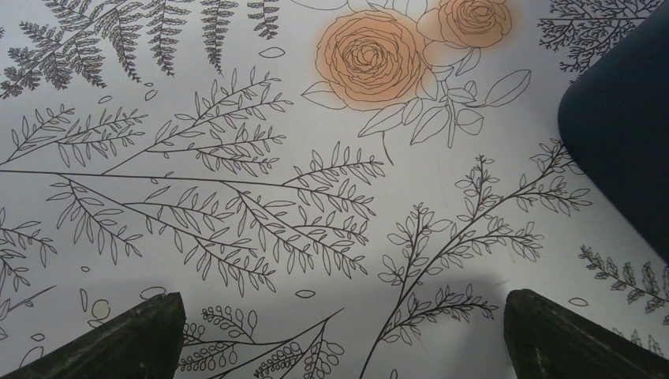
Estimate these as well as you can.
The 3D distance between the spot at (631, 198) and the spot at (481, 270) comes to 4.7 centimeters.
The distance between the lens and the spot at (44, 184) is 11.5 centimeters.
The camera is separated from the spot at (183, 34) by 12.8 centimeters.
